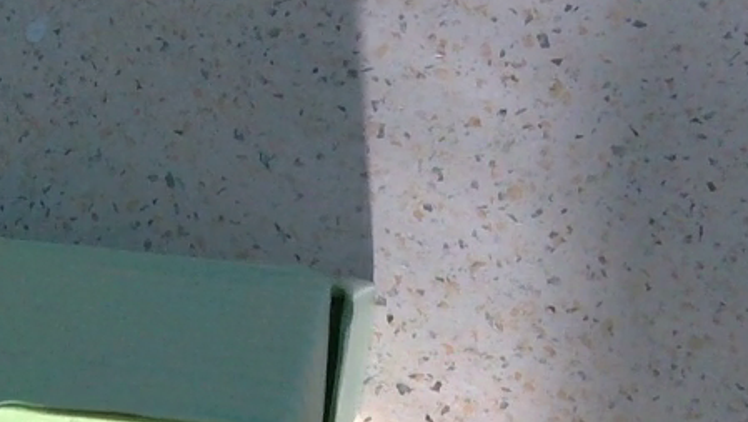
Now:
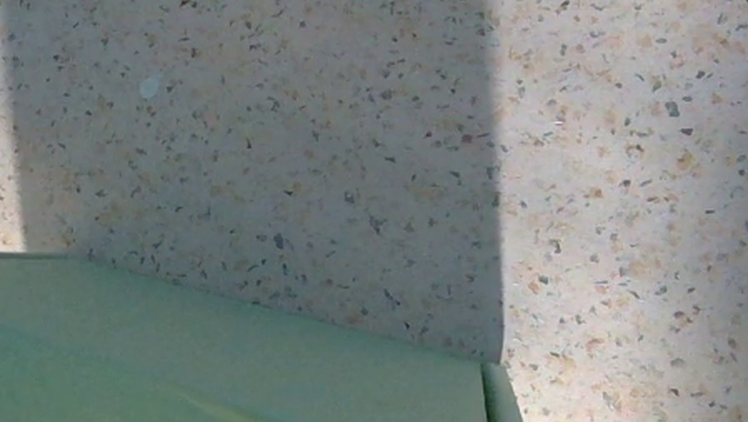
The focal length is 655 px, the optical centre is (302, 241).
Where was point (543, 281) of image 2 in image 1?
[428, 208]
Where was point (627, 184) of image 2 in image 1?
[503, 113]
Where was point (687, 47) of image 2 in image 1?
out of view
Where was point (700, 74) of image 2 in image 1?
[568, 7]
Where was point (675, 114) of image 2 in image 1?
[546, 45]
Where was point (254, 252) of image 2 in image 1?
[145, 193]
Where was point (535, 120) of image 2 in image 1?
[417, 54]
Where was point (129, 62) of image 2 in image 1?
[14, 5]
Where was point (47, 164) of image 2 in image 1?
out of view
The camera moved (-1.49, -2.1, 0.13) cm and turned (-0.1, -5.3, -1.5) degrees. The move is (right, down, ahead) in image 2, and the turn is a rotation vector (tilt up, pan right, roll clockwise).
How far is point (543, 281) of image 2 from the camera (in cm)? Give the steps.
Same point in image 1: (428, 208)
Lens distortion: small
Corrected for the turn = (428, 208) rotated by (0.1, 5.3, 1.5) degrees = (493, 210)
Shift in y = 210 - 281 = -71 px
Pixels from centre = 210 - 241 = -31 px
Depth = (focal length * move down - pixels from centre * move ahead) / shift = (655 * (-2.1) - (-31) * 0.13) / (-71) = (-1375.5 - (-4.03)) / (-71) = -1371.47 / (-71) = 19.3 cm
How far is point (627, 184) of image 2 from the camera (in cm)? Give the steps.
Same point in image 1: (503, 113)
Lens distortion: small
Corrected for the turn = (503, 113) rotated by (0.1, 5.3, 1.5) degrees = (575, 114)
Shift in y = 114 - 184 = -70 px
Pixels from centre = 114 - 241 = -127 px
Depth = (focal length * move down - pixels from centre * move ahead) / shift = (655 * (-2.1) - (-127) * 0.13) / (-70) = (-1375.5 - (-16.51)) / (-70) = -1358.99 / (-70) = 19.4 cm
